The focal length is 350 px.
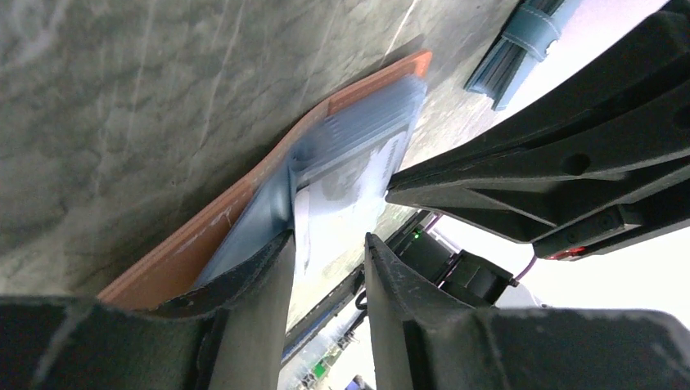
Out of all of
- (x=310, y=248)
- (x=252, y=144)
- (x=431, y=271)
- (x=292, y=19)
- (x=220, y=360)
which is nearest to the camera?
(x=220, y=360)

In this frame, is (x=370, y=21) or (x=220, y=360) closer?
(x=220, y=360)

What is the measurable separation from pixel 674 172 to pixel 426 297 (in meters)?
0.11

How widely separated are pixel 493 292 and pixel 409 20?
0.37 meters

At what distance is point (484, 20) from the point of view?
200 millimetres

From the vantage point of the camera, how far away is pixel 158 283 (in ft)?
0.34

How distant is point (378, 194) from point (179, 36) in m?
0.12

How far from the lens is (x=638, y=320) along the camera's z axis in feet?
0.11

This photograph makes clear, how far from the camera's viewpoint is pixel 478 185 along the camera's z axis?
0.16 meters

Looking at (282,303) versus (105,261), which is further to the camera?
(282,303)

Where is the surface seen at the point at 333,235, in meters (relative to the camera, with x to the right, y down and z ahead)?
(-0.005, 0.020, 0.169)

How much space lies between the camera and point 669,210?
0.14m

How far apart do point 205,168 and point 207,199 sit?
0.55 inches

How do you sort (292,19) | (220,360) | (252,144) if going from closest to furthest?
(220,360)
(292,19)
(252,144)

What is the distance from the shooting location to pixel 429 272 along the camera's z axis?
45.8 cm

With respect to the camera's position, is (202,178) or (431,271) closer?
(202,178)

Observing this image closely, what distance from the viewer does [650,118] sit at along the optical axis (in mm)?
116

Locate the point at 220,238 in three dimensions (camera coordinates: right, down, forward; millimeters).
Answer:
(-42, 15, 118)

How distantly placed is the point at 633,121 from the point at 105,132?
15.6cm

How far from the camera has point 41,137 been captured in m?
0.06

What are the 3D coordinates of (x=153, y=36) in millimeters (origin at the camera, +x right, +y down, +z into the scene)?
(-36, -30, 67)

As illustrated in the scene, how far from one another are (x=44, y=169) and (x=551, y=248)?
0.640 feet

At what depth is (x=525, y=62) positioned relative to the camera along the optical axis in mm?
239
